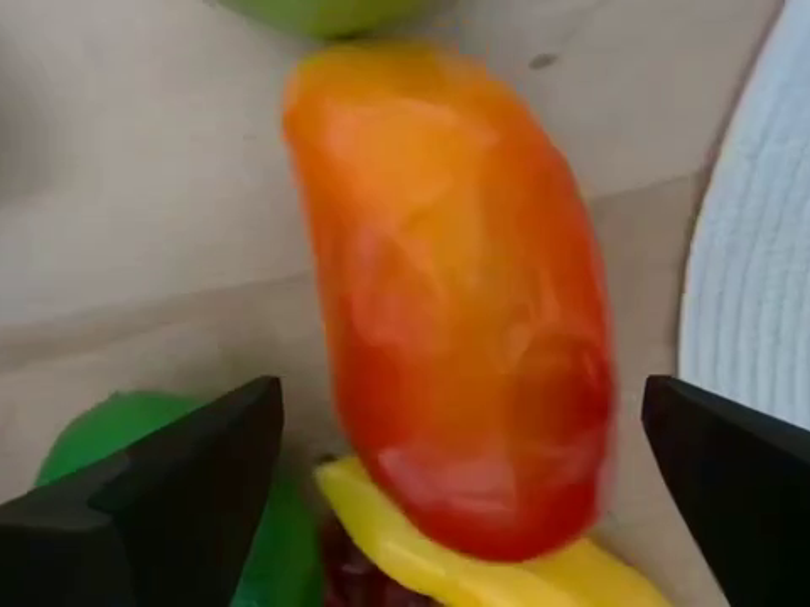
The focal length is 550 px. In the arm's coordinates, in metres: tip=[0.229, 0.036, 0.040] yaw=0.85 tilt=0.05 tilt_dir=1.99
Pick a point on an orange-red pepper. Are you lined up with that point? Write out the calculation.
Orange-red pepper: pixel (454, 304)
Where the gripper would land: (460, 403)
Offset right in the image ≈ -0.002 m
Offset up in the image ≈ 0.024 m
Image right, in the arm's axes = (cos(yaw), sin(yaw)) = (cos(0.85), sin(0.85)) = (0.660, 0.751)
Image up, in the arm's axes = (-sin(yaw), cos(yaw)) = (-0.751, 0.660)
Move = offset right * image right + offset up * image up = -0.002 * (0.660, 0.751) + 0.024 * (-0.751, 0.660) = (-0.019, 0.014) m
Target = tip + move = (0.229, 0.036) + (-0.019, 0.014) = (0.210, 0.050) m
Length of the move = sqrt((-0.019)^2 + 0.014^2) = 0.024 m
Lined up (within 0.02 m)? 0.024 >= 0.02, so no
